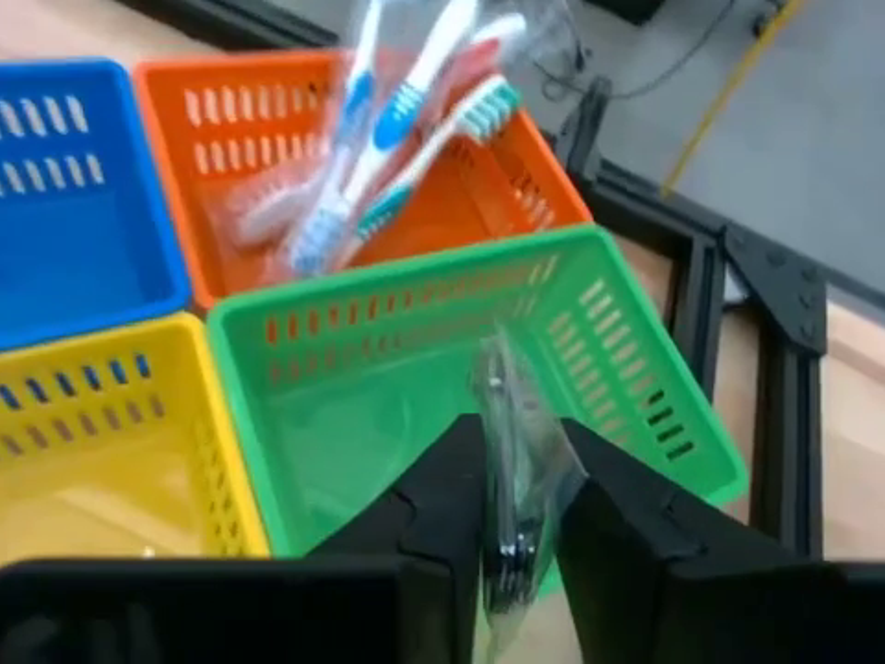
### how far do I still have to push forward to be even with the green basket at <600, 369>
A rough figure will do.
0.13 m

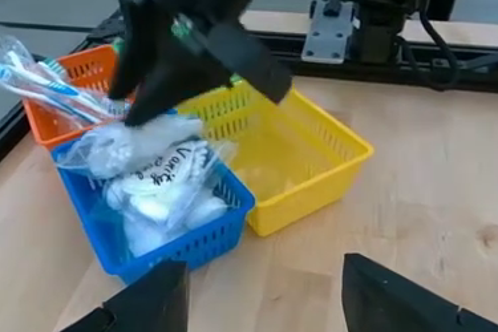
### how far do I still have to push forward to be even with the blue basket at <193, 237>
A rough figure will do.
0.18 m

